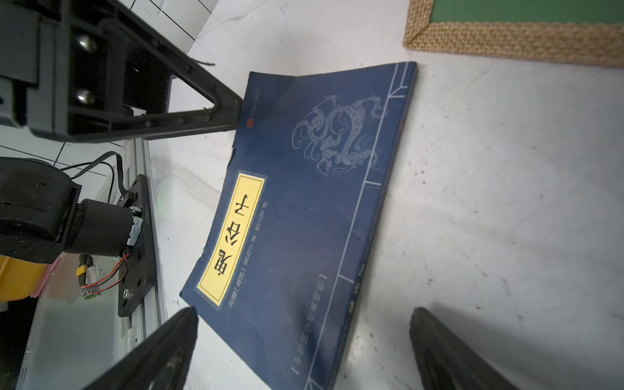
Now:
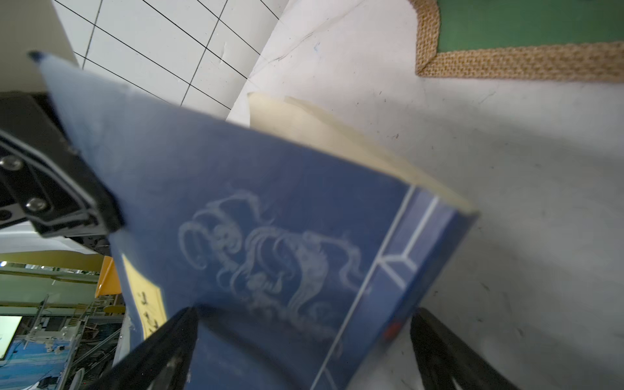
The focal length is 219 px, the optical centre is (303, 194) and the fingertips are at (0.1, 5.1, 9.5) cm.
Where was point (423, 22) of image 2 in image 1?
out of view
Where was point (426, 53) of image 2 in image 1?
[418, 22]
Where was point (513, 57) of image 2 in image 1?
[511, 32]
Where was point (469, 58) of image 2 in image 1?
[463, 31]
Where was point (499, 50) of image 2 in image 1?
[496, 24]
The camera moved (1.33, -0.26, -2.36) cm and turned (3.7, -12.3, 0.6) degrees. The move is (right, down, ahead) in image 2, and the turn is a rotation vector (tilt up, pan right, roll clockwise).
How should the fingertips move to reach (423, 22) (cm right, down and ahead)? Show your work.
In image 1: out of view, so can't triangulate
Depth by eye ≈ 12.8 cm
Right of the camera ≈ 7.1 cm
Down from the camera ≈ -9.4 cm
From the fingertips = (right, down, depth) - fingertips = (7.1, -9.4, 12.8) - (0.1, 5.1, 9.5) = (7.0, -14.5, 3.3) cm
If I closed now, would that point be between the fingertips? no
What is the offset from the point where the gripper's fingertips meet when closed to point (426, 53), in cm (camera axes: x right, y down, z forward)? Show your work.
In image 1: (418, 22)
Lens distortion: small
With the camera's turn undone = (418, 22) rotated by (-3.7, 12.3, -0.6) degrees = (476, 19)
Disparity in x = 476 - 426 = 50 px
Pixels from centre = 476 - 303 = 173 px
Depth = (focal length · move right - pixels from centre · move ahead) / disparity = (219 · 1.33 - 173 · (-2.36)) / 50 = (291.27 - (-408.28)) / 50 = 699.55 / 50 = 14.0 cm
Right of the camera ≈ 7.9 cm
Down from the camera ≈ -8.4 cm
From the fingertips = (right, down, depth) - fingertips = (7.9, -8.4, 14.0) - (0.1, 5.1, 9.5) = (7.8, -13.5, 4.5) cm
If I closed now, would that point be between the fingertips? no
